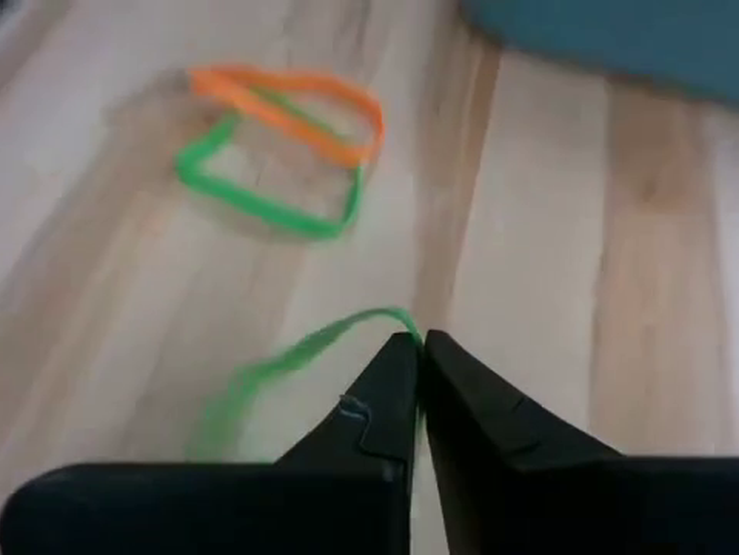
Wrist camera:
**Question:** What is the distance between the camera and point column 414, row 127? Use inches.
**Answer:** 7.1 inches

**Question:** what is distance of point column 256, row 455 to the camera
Use inches.
**Answer:** 5.0 inches

**Question:** Distance between point column 562, row 282 and point column 154, row 395 please
Use inches.
**Answer:** 4.9 inches

**Question:** Report the depth value at point column 562, row 282. Use inches.
**Answer:** 6.2 inches

**Question:** Tell me the distance from the camera to point column 559, row 53. Use inches.
**Answer:** 7.7 inches

**Question:** Judging by depth only, is point column 154, row 395 nearer to the viewer than point column 344, row 447? Write 1 for yes and 0 for no.
**Answer:** 0

